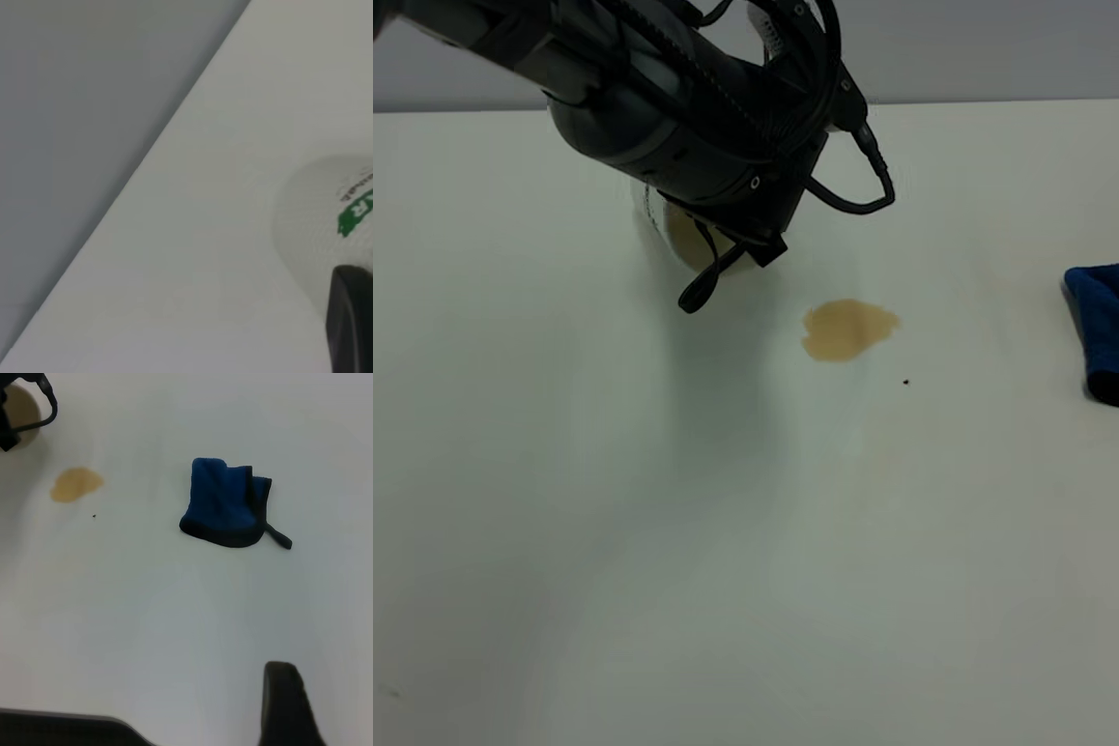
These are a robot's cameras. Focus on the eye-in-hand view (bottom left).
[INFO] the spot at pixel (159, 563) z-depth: 55.7cm
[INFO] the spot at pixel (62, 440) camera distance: 66.7cm
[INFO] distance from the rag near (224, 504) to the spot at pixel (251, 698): 23.2cm
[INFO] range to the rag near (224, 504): 58.2cm
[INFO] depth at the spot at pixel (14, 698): 48.0cm
